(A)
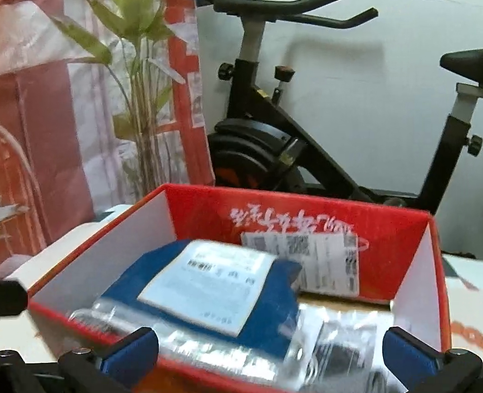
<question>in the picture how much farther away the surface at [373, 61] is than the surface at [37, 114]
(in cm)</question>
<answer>49.9</answer>
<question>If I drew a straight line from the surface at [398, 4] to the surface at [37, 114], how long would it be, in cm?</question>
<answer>102.5</answer>
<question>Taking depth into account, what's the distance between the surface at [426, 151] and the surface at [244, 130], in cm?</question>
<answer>59.3</answer>
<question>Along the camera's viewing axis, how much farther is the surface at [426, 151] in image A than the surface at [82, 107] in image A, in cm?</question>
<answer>42.5</answer>
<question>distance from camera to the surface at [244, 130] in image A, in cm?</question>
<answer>98.7</answer>
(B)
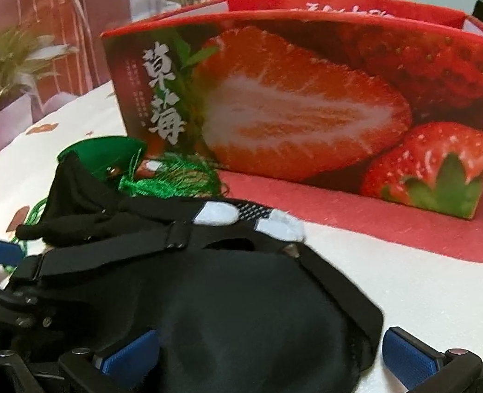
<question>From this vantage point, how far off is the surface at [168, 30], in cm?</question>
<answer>23.0</answer>
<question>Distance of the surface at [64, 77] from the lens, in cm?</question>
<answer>52.8</answer>
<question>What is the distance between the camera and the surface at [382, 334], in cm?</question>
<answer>15.1</answer>
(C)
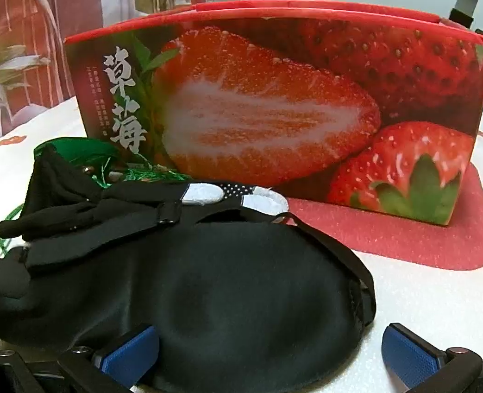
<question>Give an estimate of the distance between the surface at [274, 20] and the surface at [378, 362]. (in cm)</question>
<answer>18.5</answer>
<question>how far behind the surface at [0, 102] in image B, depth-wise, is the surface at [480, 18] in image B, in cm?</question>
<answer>21.5</answer>
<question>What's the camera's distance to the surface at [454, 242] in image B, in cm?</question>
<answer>19.4</answer>
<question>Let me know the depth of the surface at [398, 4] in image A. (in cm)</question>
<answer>89.6</answer>
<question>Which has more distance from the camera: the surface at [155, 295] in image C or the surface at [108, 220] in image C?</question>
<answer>surface at [108, 220] in image C</answer>
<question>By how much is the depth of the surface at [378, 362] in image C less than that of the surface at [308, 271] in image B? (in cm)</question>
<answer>3.3</answer>
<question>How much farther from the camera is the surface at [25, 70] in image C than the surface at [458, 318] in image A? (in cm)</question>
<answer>14.7</answer>
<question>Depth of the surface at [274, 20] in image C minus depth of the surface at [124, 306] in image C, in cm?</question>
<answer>2.5</answer>
